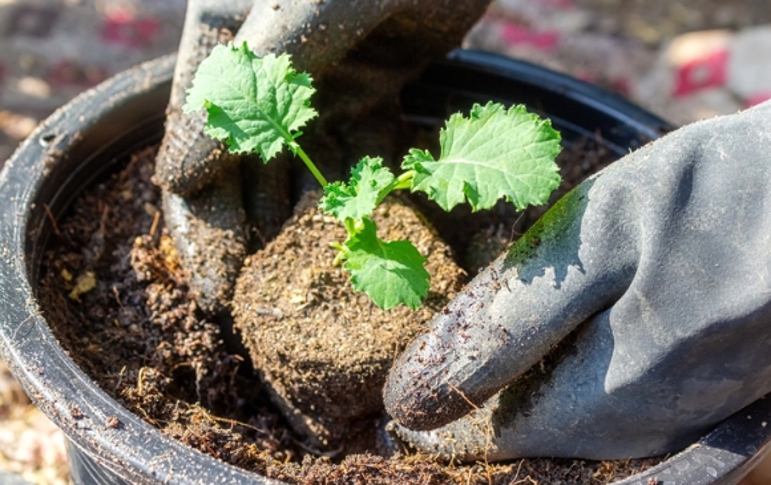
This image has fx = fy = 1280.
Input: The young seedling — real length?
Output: 4.5 inches.
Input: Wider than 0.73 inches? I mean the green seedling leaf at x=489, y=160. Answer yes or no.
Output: Yes.
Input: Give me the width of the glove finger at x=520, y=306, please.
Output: 1.2 inches.
